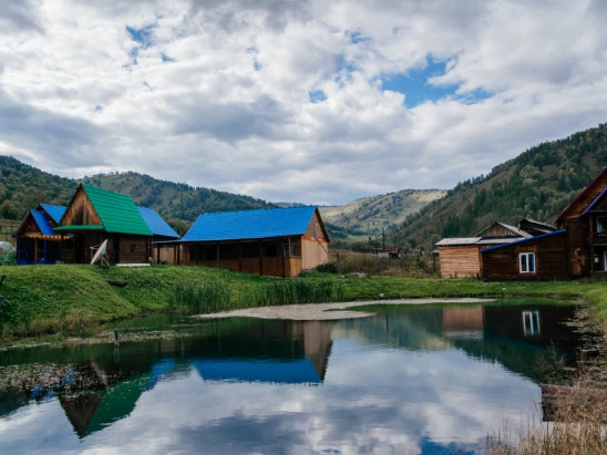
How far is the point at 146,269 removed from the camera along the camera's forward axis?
31.4m

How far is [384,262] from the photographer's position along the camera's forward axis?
45.5 meters

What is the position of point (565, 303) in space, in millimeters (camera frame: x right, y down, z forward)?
(13379, 3907, 25152)

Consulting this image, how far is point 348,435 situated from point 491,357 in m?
6.84

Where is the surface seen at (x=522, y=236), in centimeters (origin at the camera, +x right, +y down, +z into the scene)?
(2019, 82, 4556)

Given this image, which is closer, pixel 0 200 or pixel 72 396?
pixel 72 396

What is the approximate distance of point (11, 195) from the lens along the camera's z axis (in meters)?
71.2

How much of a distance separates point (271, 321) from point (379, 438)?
46.7 ft

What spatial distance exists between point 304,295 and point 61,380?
1832cm

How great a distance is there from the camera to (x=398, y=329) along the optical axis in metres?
18.9

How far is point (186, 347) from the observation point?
633 inches

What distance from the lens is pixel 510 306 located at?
25.6m

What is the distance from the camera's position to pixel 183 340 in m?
17.3

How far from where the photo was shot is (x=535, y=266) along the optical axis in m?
35.9

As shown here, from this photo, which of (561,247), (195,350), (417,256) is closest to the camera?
(195,350)

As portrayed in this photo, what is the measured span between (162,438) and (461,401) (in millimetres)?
5514

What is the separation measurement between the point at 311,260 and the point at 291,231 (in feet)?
14.1

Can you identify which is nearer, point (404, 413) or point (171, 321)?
point (404, 413)

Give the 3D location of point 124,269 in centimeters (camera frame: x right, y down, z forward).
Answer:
(-1053, 249, 2979)

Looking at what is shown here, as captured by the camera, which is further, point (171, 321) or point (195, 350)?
point (171, 321)

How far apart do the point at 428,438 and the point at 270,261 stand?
32094 millimetres

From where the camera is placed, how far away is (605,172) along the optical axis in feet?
113

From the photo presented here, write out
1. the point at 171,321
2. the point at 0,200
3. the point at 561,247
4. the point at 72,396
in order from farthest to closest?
the point at 0,200
the point at 561,247
the point at 171,321
the point at 72,396
